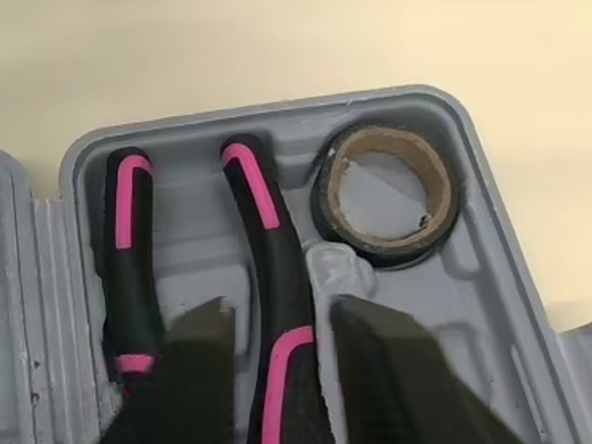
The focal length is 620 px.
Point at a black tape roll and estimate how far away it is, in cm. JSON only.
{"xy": [360, 139], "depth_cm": 18.3}
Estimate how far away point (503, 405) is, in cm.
16.5
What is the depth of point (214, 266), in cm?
17.8
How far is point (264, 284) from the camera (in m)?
0.16
